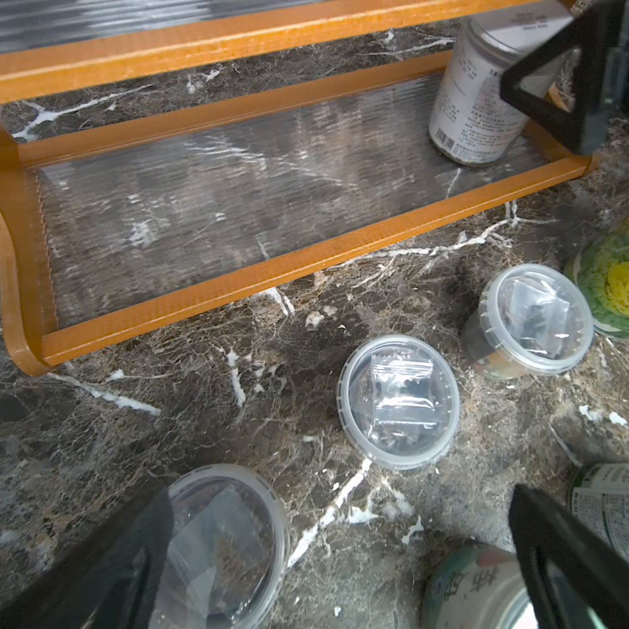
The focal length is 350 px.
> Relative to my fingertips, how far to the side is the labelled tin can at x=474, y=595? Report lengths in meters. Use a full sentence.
Centering the tool tip on the labelled tin can at x=474, y=595 calls for a sideways translation of 0.064 m to the right.
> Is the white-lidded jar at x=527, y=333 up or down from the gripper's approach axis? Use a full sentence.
In the gripper's own frame, pointing straight at the white-lidded jar at x=527, y=333 requires the gripper to move down.
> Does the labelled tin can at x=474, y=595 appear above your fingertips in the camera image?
No.
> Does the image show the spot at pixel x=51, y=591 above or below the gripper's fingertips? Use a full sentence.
The spot at pixel x=51, y=591 appears below the gripper's fingertips in the image.
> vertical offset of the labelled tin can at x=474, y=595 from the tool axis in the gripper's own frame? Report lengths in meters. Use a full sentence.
The up/down offset of the labelled tin can at x=474, y=595 from the tool axis, in the gripper's frame, is 0.106 m down.
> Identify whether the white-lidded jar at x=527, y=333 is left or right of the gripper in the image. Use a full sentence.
To reach the white-lidded jar at x=527, y=333, the hand has to go right.
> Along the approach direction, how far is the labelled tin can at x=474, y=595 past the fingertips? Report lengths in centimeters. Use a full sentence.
The forward offset of the labelled tin can at x=474, y=595 from the gripper's fingertips along the tool axis is 3.0 cm.
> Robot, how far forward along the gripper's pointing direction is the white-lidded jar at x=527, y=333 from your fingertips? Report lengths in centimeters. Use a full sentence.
The white-lidded jar at x=527, y=333 lies ahead of the gripper tips, along the gripper axis, by 13.1 cm.
